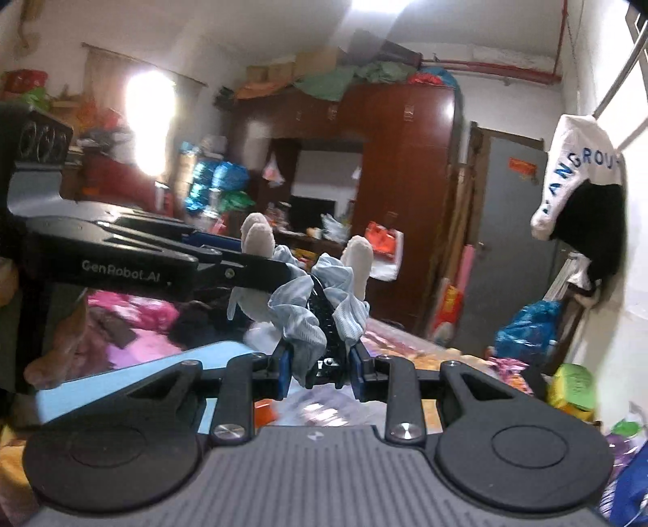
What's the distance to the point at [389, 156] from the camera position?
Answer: Its depth is about 243.1 cm.
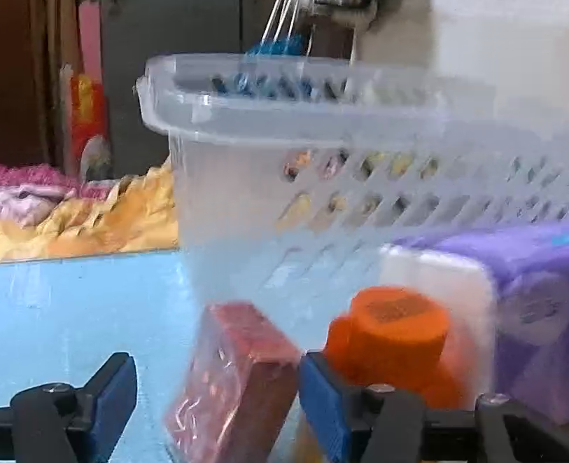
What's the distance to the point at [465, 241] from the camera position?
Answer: Its depth is about 18.2 cm.
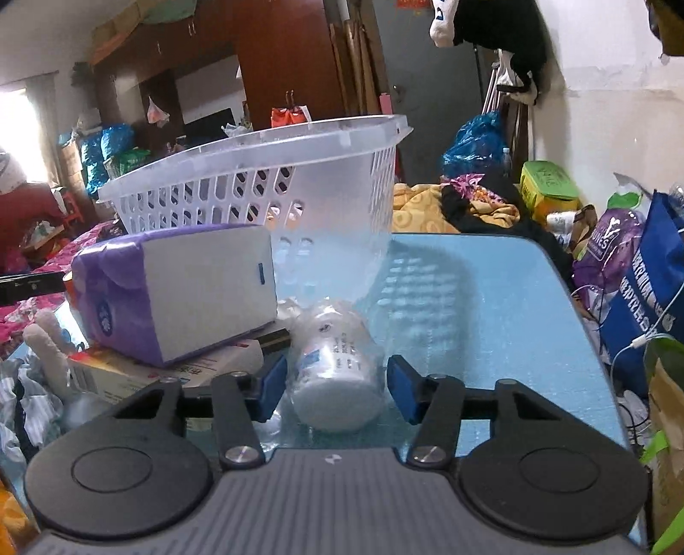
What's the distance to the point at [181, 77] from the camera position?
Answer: Its depth is about 254.8 cm.
